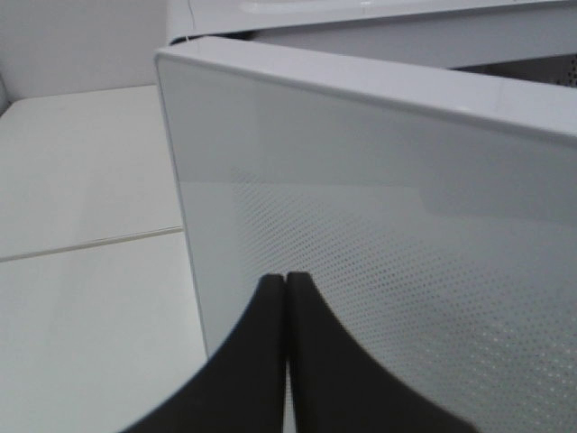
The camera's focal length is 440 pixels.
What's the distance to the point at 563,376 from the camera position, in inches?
5.1 in

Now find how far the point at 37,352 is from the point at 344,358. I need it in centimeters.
38.7 cm

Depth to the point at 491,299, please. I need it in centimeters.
13.4 cm

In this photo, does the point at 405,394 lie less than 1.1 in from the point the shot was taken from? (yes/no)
No

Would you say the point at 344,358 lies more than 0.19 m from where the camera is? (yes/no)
No

